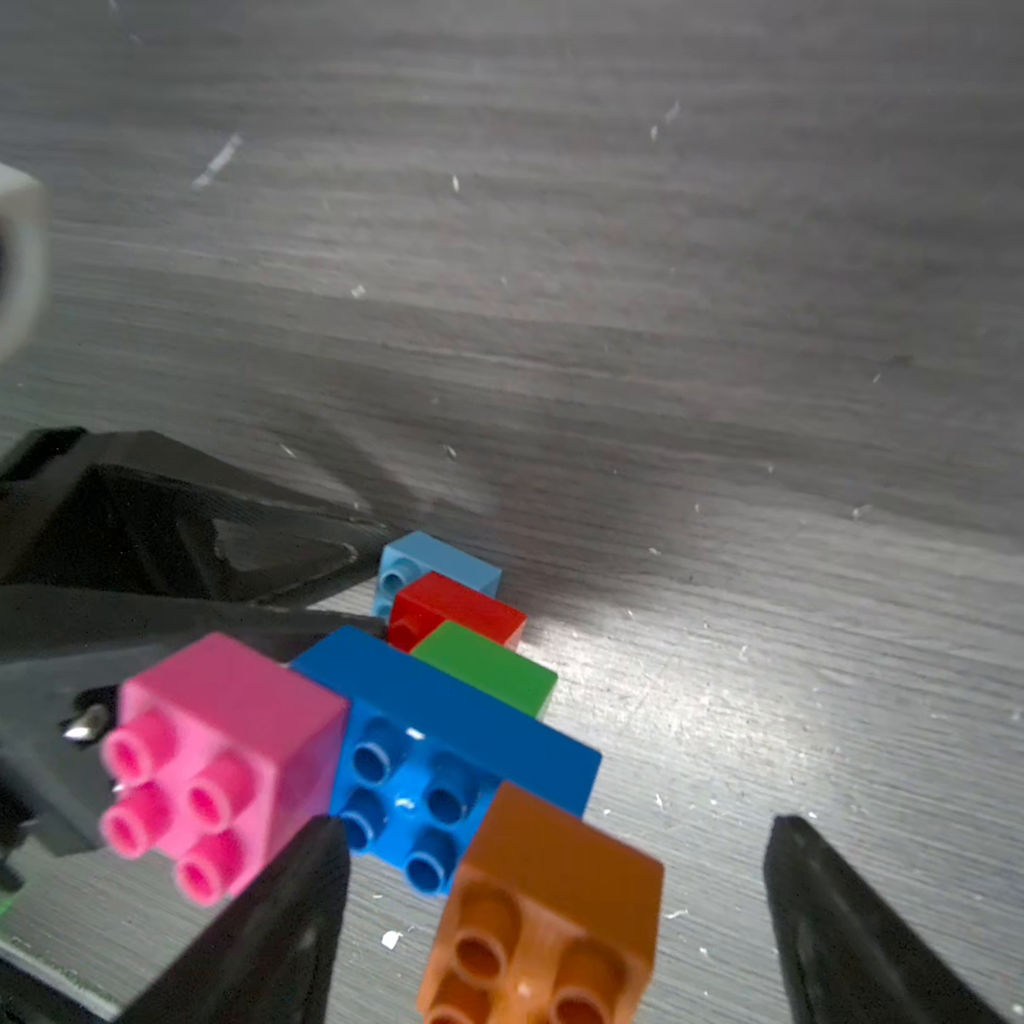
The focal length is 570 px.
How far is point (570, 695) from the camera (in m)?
0.182
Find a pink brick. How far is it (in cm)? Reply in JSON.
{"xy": [221, 748], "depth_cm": 9.2}
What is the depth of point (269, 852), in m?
0.096
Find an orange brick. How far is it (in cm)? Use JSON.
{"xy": [545, 940], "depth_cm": 8.4}
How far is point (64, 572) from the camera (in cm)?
13.7
